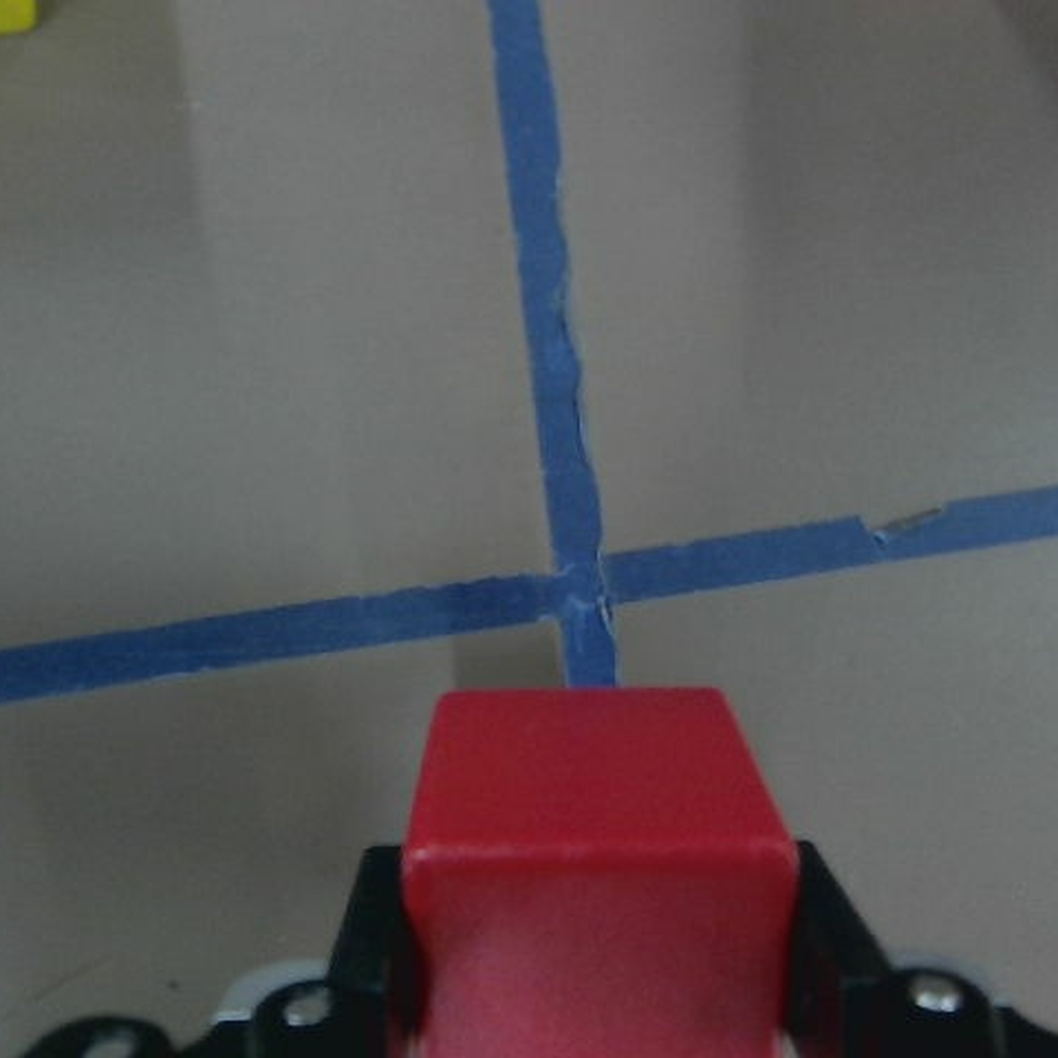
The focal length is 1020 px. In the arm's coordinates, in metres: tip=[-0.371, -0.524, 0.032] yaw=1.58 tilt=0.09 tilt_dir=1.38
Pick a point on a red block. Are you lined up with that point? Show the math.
Red block: pixel (600, 871)
Going straight down, the gripper lands at: (585, 899)
Offset right in the image ~ -0.002 m
Offset up in the image ~ 0.015 m
Image right, in the arm's axes = (cos(yaw), sin(yaw)) = (cos(1.58), sin(1.58)) = (-0.009, 1.000)
Image up, in the arm's axes = (-sin(yaw), cos(yaw)) = (-1.000, -0.009)
Move = offset right * image right + offset up * image up = -0.002 * (-0.009, 1.000) + 0.015 * (-1.000, -0.009) = (-0.015, -0.002) m
New position = tip + move = (-0.371, -0.524) + (-0.015, -0.002) = (-0.386, -0.526) m
Length of the move = sqrt((-0.015)**2 + (-0.002)**2) = 0.015 m
Lined up (within 0.02 m)? 0.015 < 0.02, so yes
